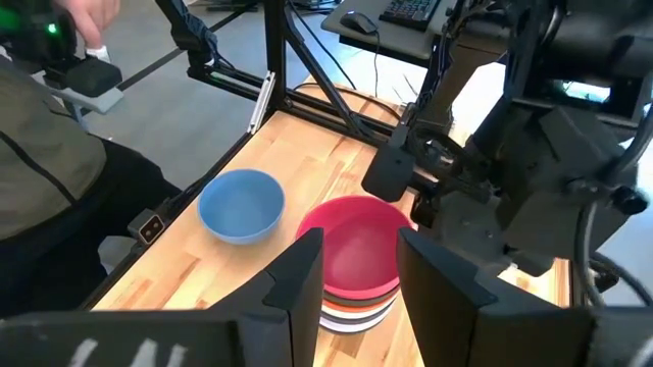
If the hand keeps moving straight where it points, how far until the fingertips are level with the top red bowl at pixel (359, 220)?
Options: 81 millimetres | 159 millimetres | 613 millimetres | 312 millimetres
312 millimetres
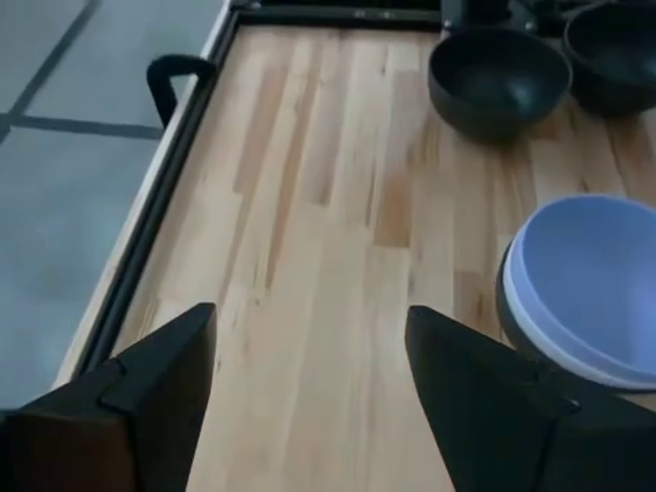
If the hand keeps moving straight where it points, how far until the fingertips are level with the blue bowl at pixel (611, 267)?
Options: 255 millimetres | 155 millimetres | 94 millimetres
255 millimetres
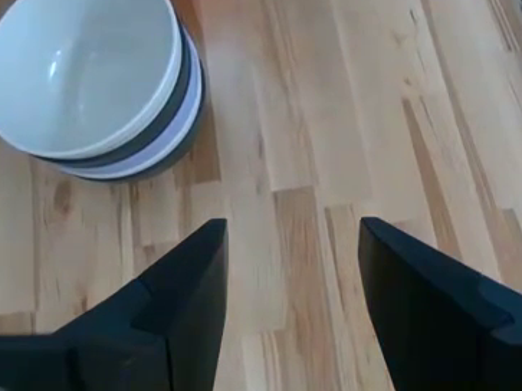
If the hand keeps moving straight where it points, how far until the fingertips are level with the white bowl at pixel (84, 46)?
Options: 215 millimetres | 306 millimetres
306 millimetres
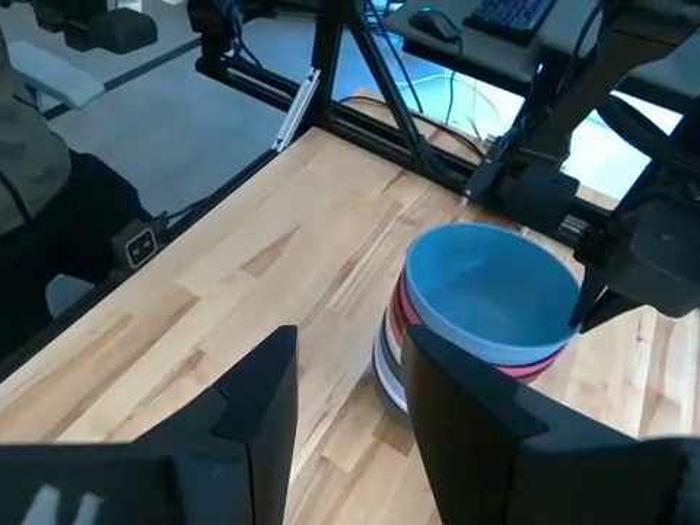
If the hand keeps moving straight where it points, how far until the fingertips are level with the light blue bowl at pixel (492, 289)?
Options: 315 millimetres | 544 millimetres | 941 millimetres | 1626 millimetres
315 millimetres
